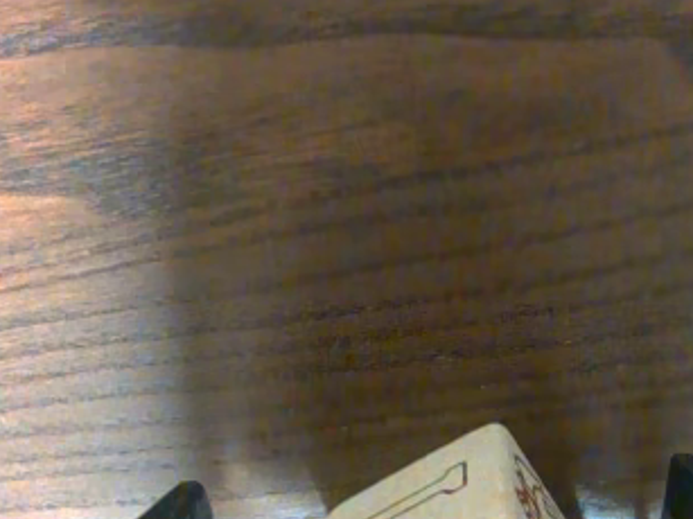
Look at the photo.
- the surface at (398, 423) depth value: 10 cm.
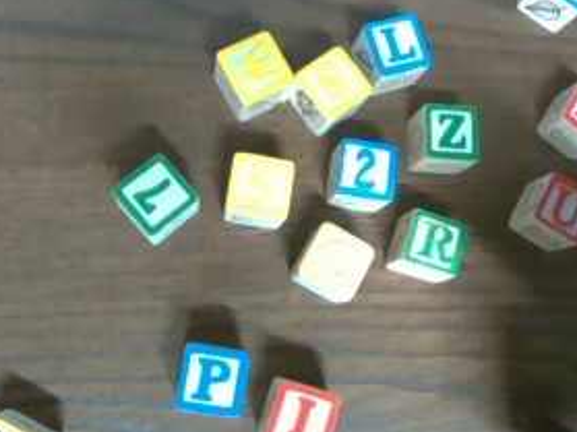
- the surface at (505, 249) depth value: 37 cm.
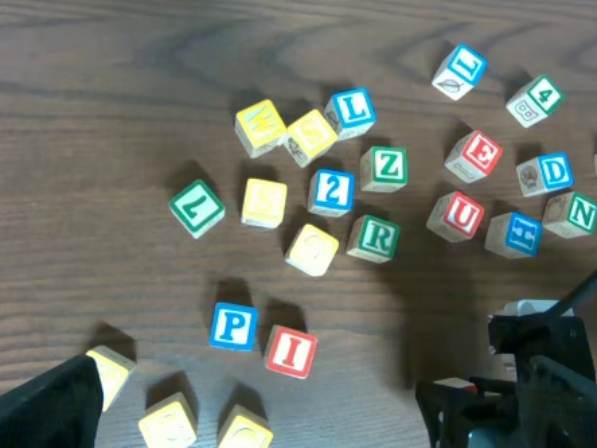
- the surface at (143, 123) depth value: 35 cm.
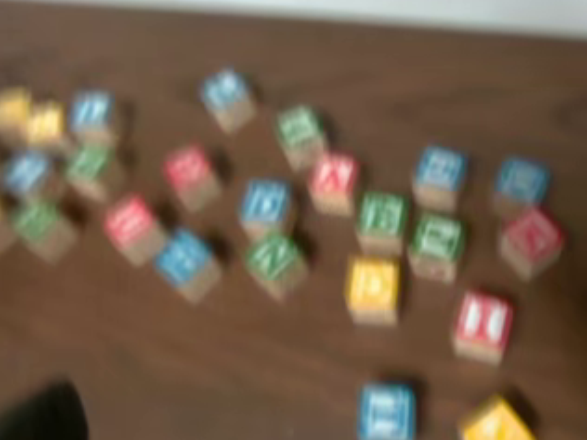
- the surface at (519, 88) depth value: 48 cm.
